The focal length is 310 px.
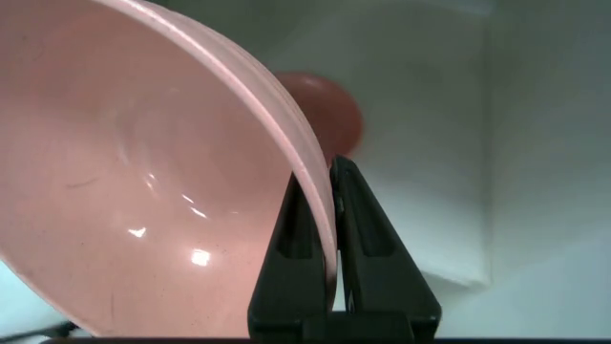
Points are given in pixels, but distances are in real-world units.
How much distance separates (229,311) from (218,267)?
2.2cm

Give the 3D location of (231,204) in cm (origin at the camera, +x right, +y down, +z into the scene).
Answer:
(-3.6, 1.6, 15.5)

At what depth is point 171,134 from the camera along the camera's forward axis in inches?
5.78

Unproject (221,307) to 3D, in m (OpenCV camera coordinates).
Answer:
(-0.038, 0.062, 0.143)

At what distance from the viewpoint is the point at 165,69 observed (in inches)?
4.95

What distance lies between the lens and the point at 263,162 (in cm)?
14.3

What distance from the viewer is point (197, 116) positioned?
14.0 cm

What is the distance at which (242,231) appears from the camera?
154mm

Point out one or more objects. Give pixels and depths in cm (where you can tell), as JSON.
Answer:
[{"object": "pink bowl", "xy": [143, 191], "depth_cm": 15.6}, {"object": "red plate", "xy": [328, 105]}]

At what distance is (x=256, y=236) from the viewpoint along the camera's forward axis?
15.1 centimetres

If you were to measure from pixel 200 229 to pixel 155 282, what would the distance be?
0.104 feet

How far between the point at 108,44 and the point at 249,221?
0.093 metres

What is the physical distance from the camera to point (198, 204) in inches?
6.27

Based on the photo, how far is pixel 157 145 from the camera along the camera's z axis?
15.0 centimetres

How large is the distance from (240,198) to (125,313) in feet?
0.239
